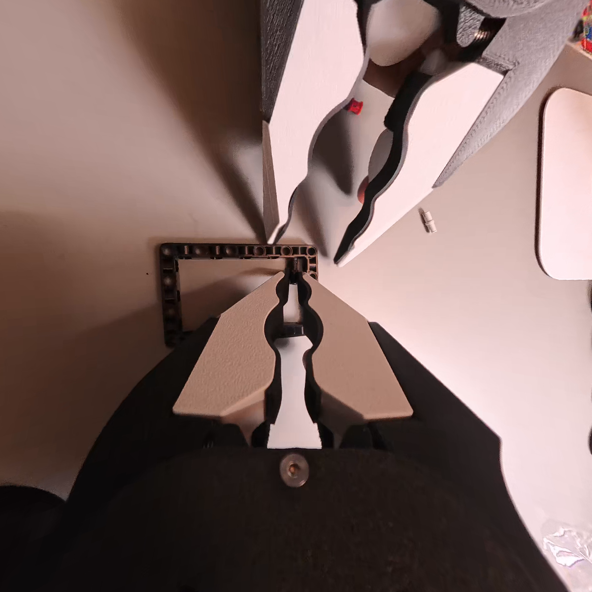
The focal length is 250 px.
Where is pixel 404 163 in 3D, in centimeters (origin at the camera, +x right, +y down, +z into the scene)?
(4.6, -5.6, 10.6)

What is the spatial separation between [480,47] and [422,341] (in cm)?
16.2

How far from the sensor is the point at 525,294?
221 millimetres

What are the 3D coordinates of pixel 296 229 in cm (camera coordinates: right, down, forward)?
(0.0, -4.2, 15.8)

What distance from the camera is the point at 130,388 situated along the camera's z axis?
0.440 feet

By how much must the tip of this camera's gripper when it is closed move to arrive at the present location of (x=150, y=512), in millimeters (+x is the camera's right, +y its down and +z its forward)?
(-26, 53, -109)

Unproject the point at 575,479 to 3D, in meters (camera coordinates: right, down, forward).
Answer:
(0.285, 0.187, 0.254)

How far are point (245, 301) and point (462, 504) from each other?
87 mm

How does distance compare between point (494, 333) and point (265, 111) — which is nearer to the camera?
point (265, 111)

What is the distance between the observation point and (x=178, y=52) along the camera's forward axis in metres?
0.134

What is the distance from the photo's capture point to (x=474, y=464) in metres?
0.054

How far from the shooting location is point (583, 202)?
233mm

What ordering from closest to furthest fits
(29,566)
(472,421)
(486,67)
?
(472,421) → (486,67) → (29,566)

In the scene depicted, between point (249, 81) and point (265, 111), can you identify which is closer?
point (265, 111)

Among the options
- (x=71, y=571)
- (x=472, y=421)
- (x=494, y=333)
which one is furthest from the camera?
(x=494, y=333)

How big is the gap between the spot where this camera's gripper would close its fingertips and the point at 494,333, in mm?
184

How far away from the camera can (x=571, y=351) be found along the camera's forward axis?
0.243 meters

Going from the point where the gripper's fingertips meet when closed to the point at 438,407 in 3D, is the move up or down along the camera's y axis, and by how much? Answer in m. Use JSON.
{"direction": "down", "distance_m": 0.044}

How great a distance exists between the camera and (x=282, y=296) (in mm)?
119

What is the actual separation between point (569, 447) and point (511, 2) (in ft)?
1.189

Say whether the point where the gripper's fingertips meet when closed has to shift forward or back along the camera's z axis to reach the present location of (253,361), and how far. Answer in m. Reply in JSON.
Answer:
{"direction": "back", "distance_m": 0.075}

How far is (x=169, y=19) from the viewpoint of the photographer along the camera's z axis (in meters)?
0.133

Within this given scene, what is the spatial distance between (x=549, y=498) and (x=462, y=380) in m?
0.174

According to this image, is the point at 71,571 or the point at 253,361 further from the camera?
the point at 253,361

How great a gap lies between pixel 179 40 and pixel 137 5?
0.023m

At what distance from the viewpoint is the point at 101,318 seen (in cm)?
12.9
